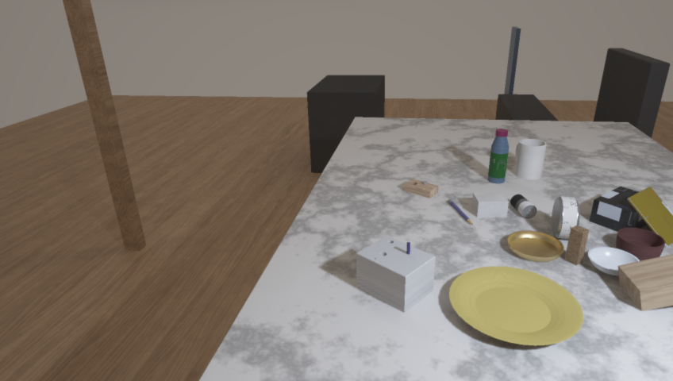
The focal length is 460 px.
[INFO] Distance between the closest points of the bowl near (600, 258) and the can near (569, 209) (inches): 1.9 inches
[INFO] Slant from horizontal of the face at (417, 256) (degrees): 0 degrees
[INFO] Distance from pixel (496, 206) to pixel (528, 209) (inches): 2.7 inches
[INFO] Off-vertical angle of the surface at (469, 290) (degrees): 69 degrees
